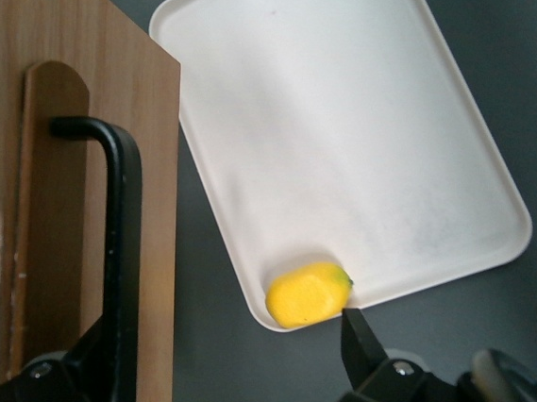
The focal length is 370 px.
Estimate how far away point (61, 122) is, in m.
0.132
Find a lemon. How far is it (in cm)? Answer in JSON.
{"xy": [307, 295], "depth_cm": 32.0}
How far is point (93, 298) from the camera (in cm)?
15.7
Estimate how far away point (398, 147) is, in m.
0.343
